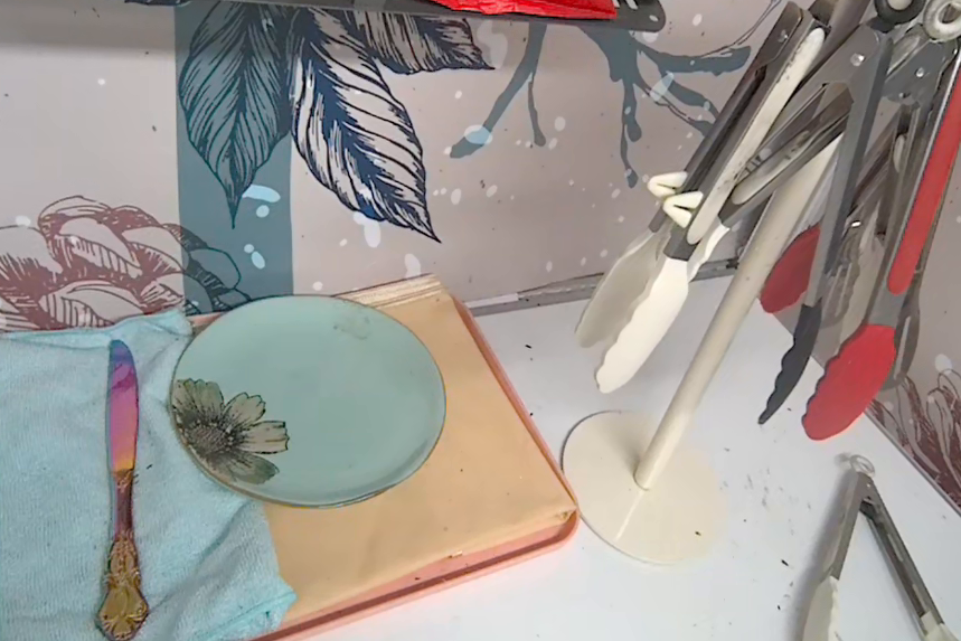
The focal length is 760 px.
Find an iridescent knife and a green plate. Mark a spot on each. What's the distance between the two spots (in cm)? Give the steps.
Iridescent knife: pixel (120, 580), depth ≈ 44.2 cm
Green plate: pixel (305, 397), depth ≈ 57.8 cm
Gap across the image ≈ 10.8 cm
Depth gap = 57.8 - 44.2 = 13.6 cm
Distance = sqrt(gap across the image^2 + depth gap^2) = sqrt(10.8^2 + 13.6^2) = 17.4 cm
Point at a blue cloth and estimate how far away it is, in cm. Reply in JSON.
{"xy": [216, 593], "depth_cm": 42.5}
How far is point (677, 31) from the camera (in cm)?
72.0
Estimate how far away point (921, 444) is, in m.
0.814
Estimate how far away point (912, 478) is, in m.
0.725
